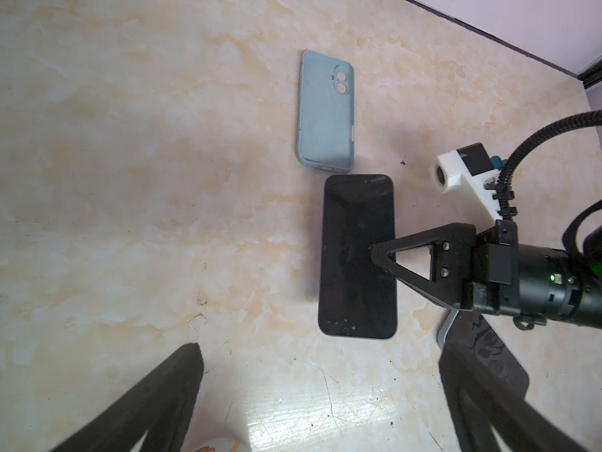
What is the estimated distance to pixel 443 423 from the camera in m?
0.29

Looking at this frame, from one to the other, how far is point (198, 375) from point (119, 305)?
0.579ft

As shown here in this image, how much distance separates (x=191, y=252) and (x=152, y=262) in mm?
32

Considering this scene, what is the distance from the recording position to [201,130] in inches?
10.71

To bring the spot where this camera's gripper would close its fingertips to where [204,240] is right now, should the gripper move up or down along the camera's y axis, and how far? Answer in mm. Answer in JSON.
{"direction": "up", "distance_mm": 34}

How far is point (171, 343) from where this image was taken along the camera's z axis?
233mm

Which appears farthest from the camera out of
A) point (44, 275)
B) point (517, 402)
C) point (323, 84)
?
point (323, 84)

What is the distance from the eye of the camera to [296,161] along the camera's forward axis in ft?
0.97

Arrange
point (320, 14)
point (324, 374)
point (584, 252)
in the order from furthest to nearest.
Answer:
point (320, 14), point (324, 374), point (584, 252)

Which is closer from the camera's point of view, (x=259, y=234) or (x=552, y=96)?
(x=259, y=234)

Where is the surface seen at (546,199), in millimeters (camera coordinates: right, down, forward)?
(447, -45, 425)

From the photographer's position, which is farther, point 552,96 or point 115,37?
point 552,96

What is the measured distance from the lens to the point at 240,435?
0.773ft

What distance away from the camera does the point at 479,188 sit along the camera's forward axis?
8.46 inches

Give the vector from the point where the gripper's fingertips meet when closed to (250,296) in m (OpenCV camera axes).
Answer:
(-0.056, 0.018, 0.161)

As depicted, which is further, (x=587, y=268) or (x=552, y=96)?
(x=552, y=96)

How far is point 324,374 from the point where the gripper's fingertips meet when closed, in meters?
0.19

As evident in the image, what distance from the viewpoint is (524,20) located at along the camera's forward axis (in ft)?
1.56

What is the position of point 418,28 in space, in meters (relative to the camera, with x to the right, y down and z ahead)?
(0.204, -0.319, 0.407)

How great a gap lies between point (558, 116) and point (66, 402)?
0.85 m

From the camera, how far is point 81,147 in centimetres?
24.0

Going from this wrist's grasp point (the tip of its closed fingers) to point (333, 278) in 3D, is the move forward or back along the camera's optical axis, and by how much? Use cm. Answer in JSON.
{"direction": "forward", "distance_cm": 13.6}

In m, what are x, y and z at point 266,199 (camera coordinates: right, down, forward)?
(-0.036, -0.029, 0.279)

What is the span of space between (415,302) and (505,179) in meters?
0.17

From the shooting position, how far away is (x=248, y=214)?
0.27m

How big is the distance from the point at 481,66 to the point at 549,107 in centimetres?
19.8

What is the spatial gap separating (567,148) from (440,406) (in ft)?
1.83
